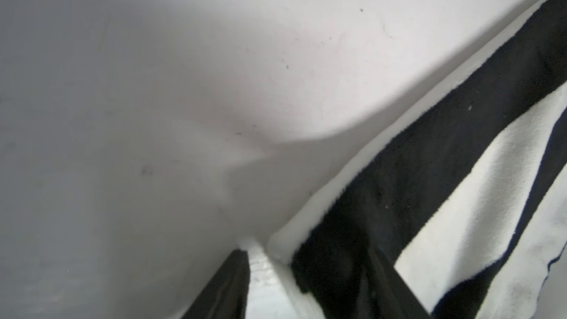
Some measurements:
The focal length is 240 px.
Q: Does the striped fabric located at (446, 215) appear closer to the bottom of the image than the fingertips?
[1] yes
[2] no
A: [2] no
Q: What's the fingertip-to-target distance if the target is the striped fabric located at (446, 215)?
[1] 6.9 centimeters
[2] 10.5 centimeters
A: [2] 10.5 centimeters
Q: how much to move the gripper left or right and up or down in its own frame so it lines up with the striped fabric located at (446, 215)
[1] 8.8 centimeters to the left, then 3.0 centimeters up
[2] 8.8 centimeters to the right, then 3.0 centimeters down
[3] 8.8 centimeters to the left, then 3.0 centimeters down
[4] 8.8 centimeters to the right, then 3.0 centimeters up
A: [2] 8.8 centimeters to the right, then 3.0 centimeters down
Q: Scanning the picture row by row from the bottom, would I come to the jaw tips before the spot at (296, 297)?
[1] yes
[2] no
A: [2] no
